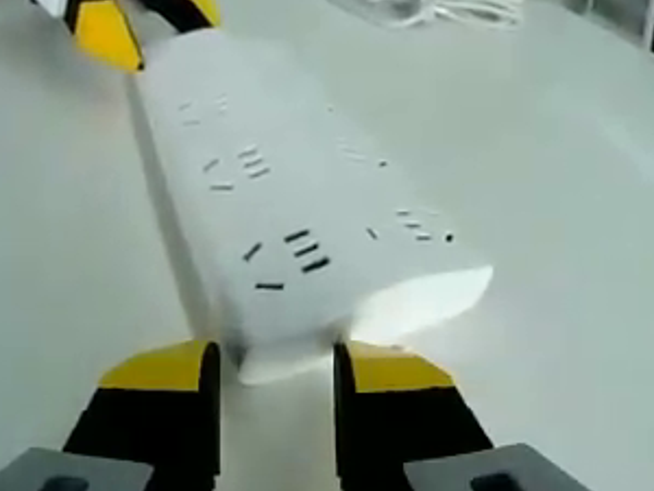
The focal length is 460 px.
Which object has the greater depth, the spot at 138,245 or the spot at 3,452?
spot at 138,245

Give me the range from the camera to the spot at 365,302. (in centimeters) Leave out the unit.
13.5

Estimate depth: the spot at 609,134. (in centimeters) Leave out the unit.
34.4

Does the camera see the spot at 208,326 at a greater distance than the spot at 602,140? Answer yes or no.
No.

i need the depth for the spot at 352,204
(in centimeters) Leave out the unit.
15.8

